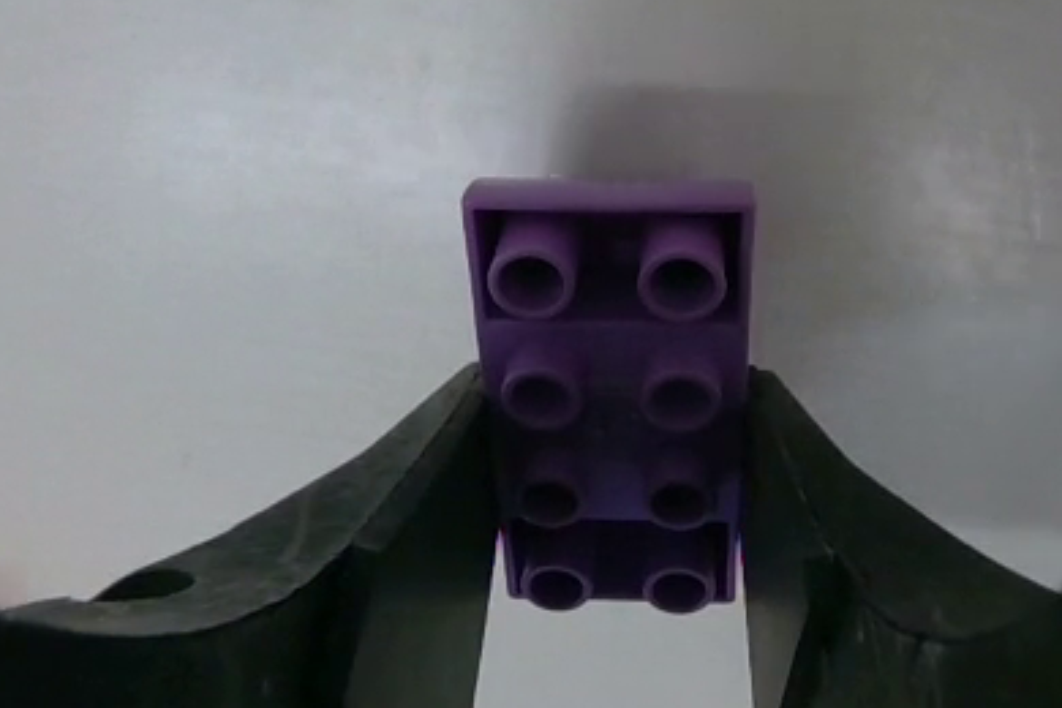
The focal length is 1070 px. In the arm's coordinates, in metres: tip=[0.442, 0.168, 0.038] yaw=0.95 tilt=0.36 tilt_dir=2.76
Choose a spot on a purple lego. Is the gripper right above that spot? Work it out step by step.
Purple lego: at (614, 374)
Where the gripper would land: (619, 390)
Error right in the image ≈ 0.002 m
Error up in the image ≈ 0.016 m
Image right, in the arm's axes = (cos(yaw), sin(yaw)) = (cos(0.95), sin(0.95)) = (0.582, 0.813)
Image up, in the arm's axes = (-sin(yaw), cos(yaw)) = (-0.813, 0.582)
Move = error right * image right + error up * image up = 0.002 * (0.582, 0.813) + 0.016 * (-0.813, 0.582) = (-0.012, 0.011) m
Goal = tip + move = (0.442, 0.168) + (-0.012, 0.011) = (0.430, 0.179) m
Distance to move = sqrt((-0.012)^2 + 0.011^2) = 0.016 m
Lined up (within 0.02 m)? 0.016 < 0.02, so yes
